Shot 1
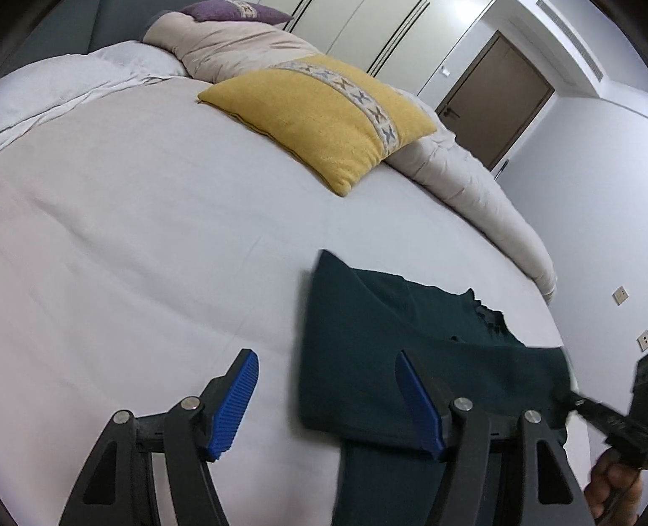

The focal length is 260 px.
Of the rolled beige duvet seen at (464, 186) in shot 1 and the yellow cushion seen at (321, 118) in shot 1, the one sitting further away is the rolled beige duvet.
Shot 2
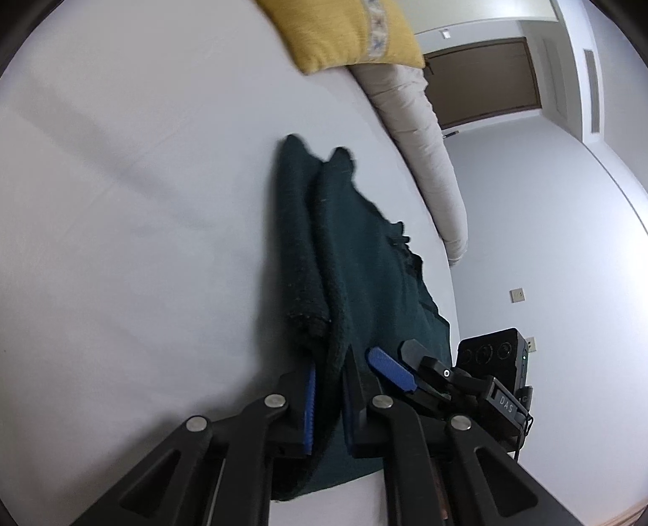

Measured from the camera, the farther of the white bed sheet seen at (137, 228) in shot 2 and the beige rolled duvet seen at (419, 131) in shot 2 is the beige rolled duvet.
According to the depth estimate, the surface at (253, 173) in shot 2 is 14.3 cm from the camera.
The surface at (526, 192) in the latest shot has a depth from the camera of 150.8 cm.
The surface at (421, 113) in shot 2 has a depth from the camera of 57.5 cm.
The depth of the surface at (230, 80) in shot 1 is 43.5 cm.
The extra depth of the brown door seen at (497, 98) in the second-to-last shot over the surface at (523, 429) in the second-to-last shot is 168.0 cm.
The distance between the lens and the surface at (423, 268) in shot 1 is 36.0 cm.
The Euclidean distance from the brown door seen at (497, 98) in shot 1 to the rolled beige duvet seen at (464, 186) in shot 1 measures 223.0 cm.
